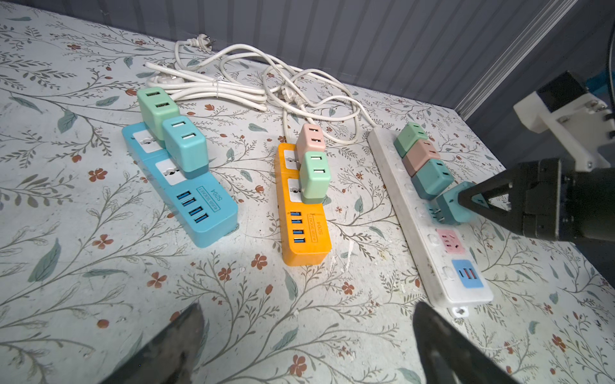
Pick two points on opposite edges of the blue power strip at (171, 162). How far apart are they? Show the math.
Real size ≈ 16.1 cm
Edges: (142, 122), (224, 235)
Size in pixels = sqrt((224 - 142)^2 + (235 - 122)^2) = 140 px
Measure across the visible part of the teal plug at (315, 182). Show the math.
Real size ≈ 5.7 cm
Edges: (315, 151), (315, 203)
Size in pixels = 203 - 151 = 52 px
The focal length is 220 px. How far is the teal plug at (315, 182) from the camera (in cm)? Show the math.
Depth = focal length * real size / size in pixels = 220 * 5.7 / 52 = 24.1 cm
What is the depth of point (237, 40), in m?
0.492
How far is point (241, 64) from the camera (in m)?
0.462
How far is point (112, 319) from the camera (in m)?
0.173
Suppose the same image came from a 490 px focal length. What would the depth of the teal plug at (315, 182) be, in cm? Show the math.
Depth = focal length * real size / size in pixels = 490 * 5.7 / 52 = 53.7 cm
